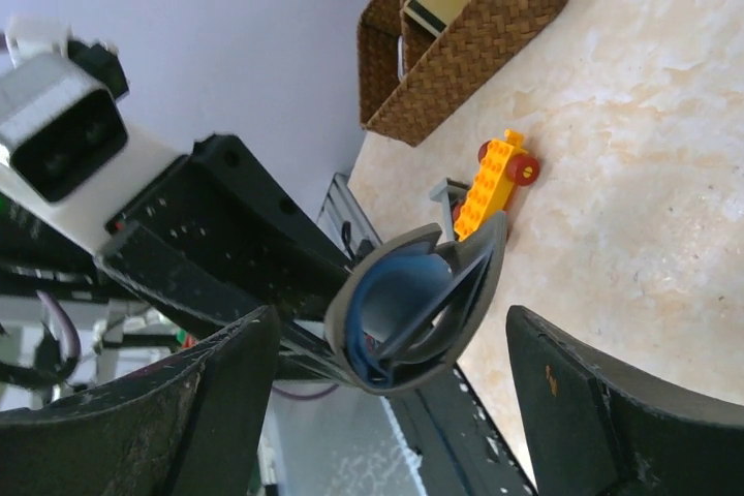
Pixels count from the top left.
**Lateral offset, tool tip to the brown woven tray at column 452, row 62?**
Right by 0.052 meters

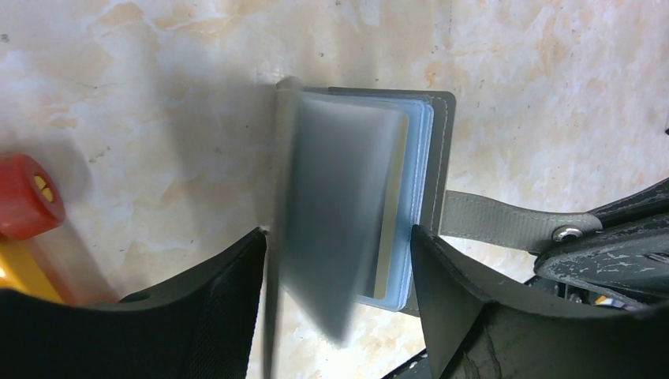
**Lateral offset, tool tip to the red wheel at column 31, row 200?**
Left by 0.095 meters

